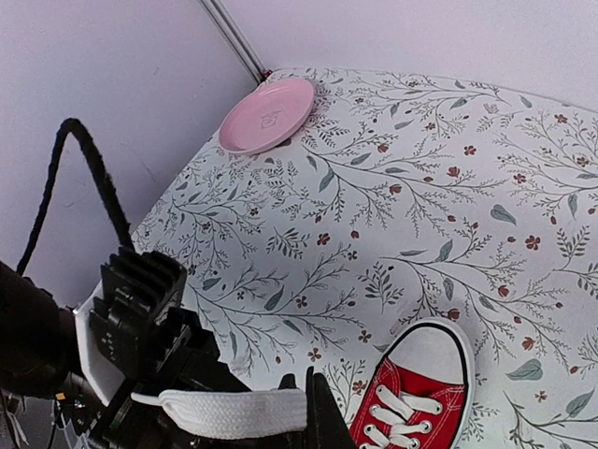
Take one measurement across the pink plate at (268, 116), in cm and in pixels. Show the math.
Actual span ≈ 19.3 cm
Opposite edges: (222, 147), (312, 87)
Span in pixels = sqrt((312 - 222)^2 + (147 - 87)^2) = 108 px
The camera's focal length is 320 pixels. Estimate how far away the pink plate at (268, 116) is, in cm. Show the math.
Depth = focal length * actual span / span in pixels = 320 * 19.3 / 108 = 57.2 cm
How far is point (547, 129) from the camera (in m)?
0.305
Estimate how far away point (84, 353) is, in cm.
10.0
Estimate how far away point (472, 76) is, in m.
0.396
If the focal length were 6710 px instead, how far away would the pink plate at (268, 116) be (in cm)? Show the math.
Depth = focal length * actual span / span in pixels = 6710 * 19.3 / 108 = 1199.1 cm
